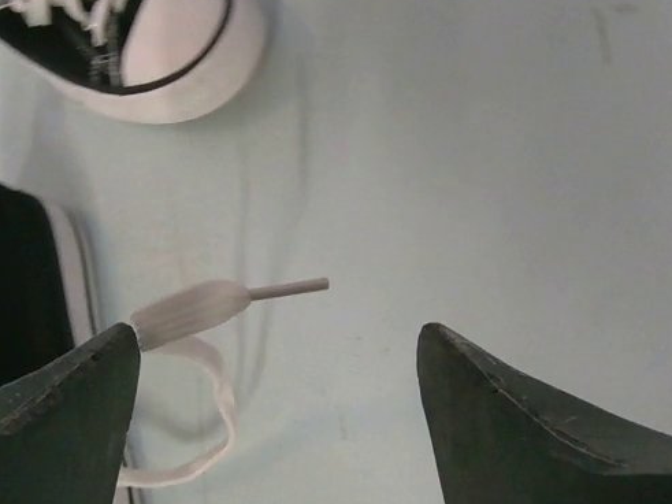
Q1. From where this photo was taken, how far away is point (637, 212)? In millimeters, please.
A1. 237

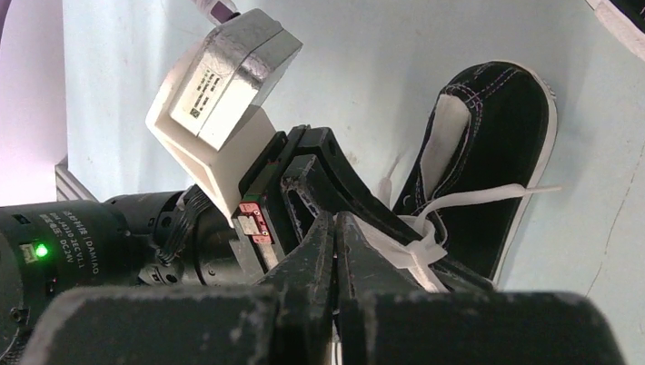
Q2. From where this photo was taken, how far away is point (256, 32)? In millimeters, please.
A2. 135

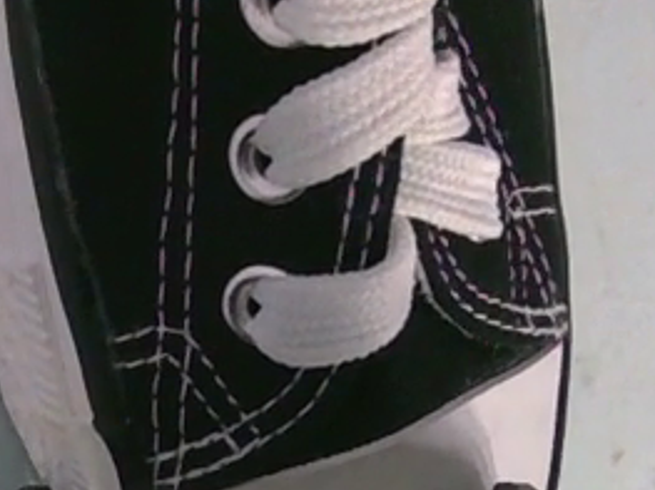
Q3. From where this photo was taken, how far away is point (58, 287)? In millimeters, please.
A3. 113

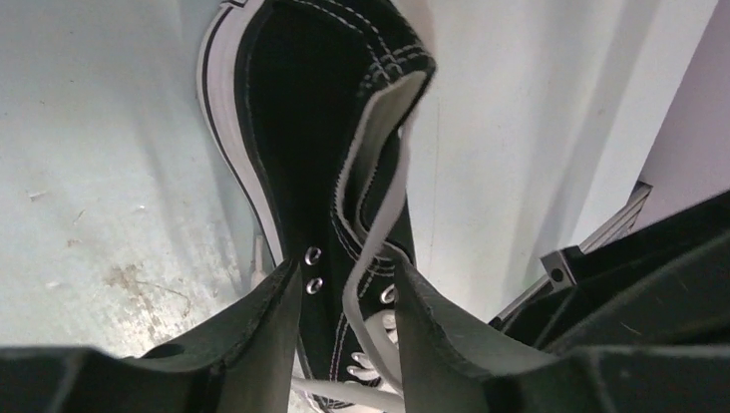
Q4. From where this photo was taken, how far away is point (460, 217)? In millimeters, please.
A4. 301

